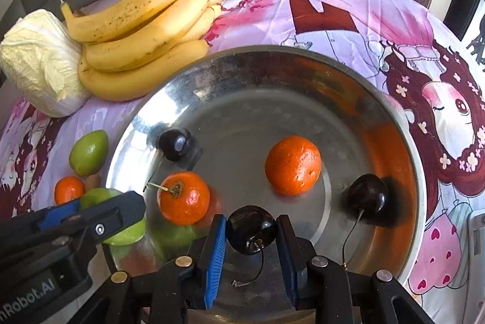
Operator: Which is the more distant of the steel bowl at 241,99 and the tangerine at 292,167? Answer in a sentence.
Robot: In terms of distance to the camera, between the steel bowl at 241,99 and the tangerine at 292,167 the larger belongs to the steel bowl.
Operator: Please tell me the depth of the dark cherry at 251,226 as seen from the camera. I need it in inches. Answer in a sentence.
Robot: The dark cherry at 251,226 is at a depth of 4.2 inches.
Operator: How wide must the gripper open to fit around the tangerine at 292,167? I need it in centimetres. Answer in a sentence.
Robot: The tangerine at 292,167 is approximately 3.5 centimetres in width.
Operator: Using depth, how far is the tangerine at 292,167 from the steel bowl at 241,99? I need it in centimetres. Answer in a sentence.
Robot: The distance from the tangerine at 292,167 to the steel bowl at 241,99 is 8.8 centimetres.
